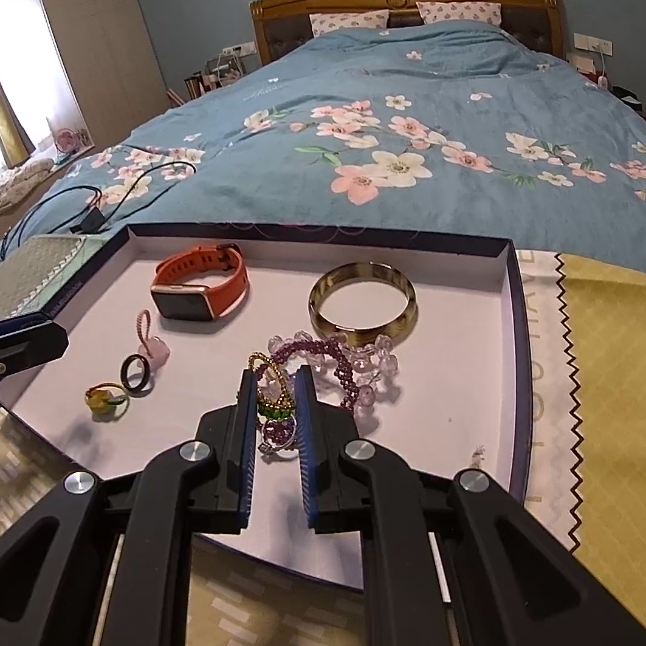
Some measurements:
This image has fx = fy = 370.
Which half of the picture would contain the orange-strapped watch, left or right, after a flip that keeps the top and bottom edges where they are? -> right
A vertical line starts at the photo's centre and slides sideways. To cross the tray at pixel (458,398) before reaching a side edge, which way should it slide, right or left? -> right
If this photo were cut into a left photo and a right photo, which one, left or right, would the orange-strapped watch mostly be missing from? -> right
